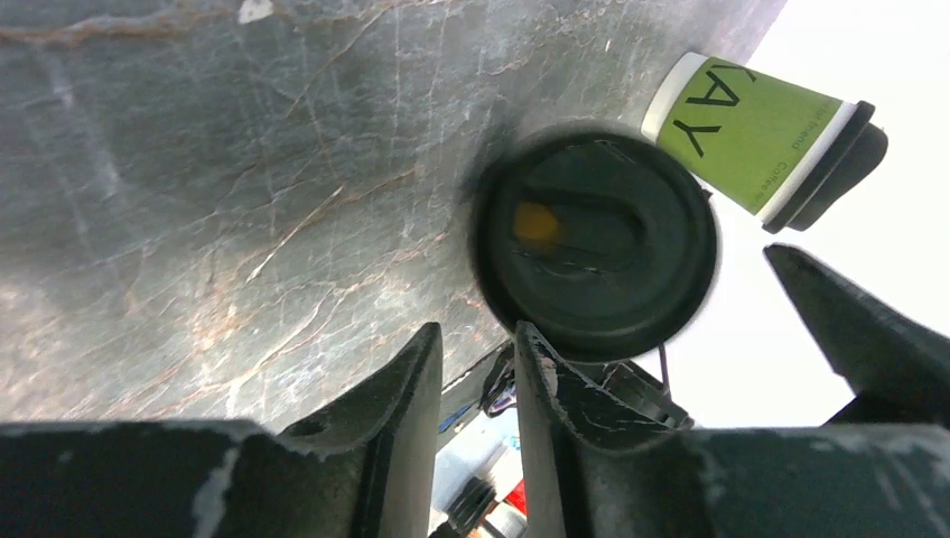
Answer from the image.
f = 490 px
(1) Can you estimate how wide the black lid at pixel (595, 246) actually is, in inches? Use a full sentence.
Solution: For the black lid at pixel (595, 246), the width is 3.3 inches.
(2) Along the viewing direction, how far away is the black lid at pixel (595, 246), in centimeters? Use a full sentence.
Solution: The range from the camera to the black lid at pixel (595, 246) is 16.7 centimeters.
